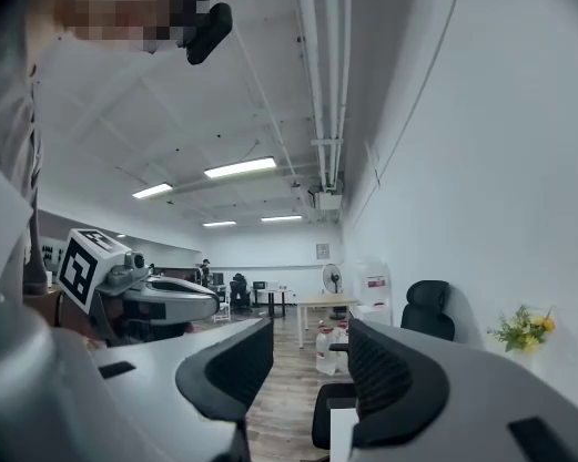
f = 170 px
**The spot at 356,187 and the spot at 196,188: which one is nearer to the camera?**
spot at 356,187

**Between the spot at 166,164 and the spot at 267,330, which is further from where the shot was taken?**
spot at 166,164

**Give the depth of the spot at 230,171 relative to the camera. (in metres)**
2.54

